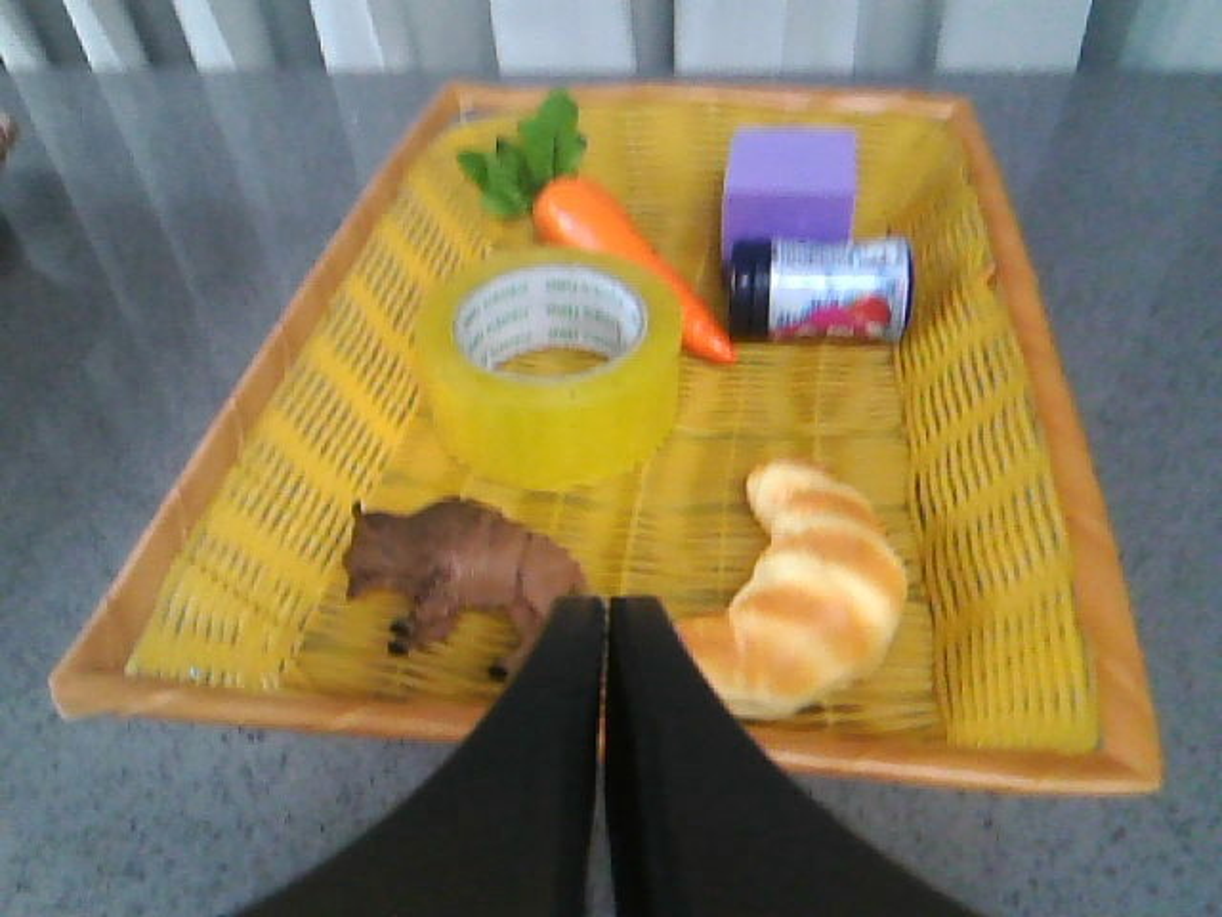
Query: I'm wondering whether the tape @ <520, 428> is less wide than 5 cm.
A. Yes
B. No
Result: B. No
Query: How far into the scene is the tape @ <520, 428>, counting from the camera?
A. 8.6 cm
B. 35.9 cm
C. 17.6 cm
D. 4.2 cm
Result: B. 35.9 cm
